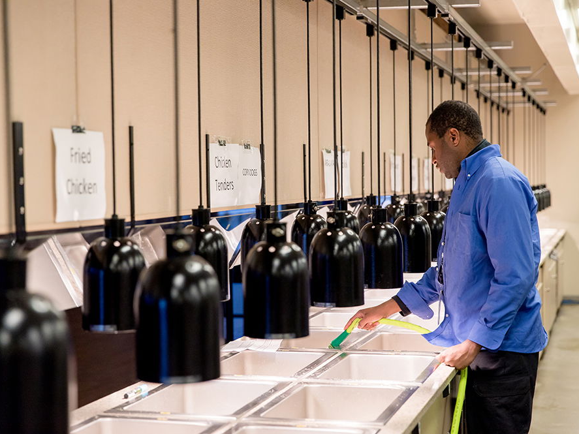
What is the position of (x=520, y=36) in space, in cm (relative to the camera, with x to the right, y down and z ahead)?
(261, -204, 897)

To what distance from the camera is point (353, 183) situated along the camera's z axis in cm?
441

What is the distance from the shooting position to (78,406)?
2.86 m

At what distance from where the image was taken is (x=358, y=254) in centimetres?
185

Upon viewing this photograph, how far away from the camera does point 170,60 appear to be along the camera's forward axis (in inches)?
98.6

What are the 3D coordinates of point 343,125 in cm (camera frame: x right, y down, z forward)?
(29, -48, 421)

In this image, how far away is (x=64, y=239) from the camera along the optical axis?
6.79 feet

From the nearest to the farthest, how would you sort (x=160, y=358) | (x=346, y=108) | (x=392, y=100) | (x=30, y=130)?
(x=160, y=358) < (x=30, y=130) < (x=346, y=108) < (x=392, y=100)

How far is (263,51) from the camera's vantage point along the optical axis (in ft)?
10.7

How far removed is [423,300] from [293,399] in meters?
0.97

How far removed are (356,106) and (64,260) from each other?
2.68m

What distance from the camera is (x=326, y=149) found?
3986 millimetres

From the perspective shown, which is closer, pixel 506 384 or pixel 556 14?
pixel 506 384

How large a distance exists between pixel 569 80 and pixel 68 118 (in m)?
7.42

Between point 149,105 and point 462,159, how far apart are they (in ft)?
4.14

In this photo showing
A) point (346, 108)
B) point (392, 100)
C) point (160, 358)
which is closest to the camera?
point (160, 358)

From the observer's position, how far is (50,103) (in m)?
1.97

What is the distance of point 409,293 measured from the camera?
339 centimetres

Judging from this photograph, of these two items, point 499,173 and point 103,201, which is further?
point 499,173

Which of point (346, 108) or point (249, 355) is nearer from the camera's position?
point (249, 355)

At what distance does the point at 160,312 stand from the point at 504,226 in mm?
1855

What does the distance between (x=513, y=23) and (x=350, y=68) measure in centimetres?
495

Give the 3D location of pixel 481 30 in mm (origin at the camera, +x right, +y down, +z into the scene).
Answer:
(2057, -2001, 8515)
